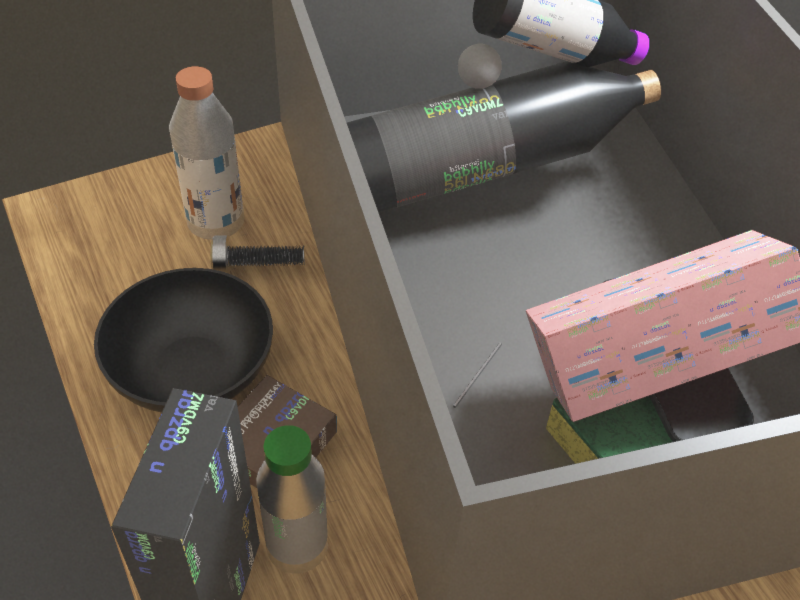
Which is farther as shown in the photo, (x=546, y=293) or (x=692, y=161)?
(x=692, y=161)

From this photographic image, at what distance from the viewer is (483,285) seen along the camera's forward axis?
2.909 feet

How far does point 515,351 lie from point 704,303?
0.193m

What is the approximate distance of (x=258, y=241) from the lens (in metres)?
0.917

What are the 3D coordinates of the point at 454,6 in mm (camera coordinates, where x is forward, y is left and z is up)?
(971, -55, 299)

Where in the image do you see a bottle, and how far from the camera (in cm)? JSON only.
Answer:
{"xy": [493, 130], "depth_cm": 85.5}

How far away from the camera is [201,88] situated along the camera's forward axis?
2.625 feet

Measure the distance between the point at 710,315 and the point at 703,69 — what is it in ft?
1.087

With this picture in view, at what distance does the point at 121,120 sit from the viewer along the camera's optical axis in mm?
2476

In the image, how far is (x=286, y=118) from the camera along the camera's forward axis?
0.978m

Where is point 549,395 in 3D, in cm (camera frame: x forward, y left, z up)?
(80.8, -12.7, -8.1)

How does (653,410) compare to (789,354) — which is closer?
(653,410)

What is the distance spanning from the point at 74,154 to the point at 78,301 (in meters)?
1.651

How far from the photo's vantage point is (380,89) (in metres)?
1.025

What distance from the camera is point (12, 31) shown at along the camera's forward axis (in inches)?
106.79

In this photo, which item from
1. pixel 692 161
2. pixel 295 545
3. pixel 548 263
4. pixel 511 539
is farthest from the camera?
pixel 692 161

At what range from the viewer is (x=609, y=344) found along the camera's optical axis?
69.6 cm

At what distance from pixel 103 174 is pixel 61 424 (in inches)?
40.89
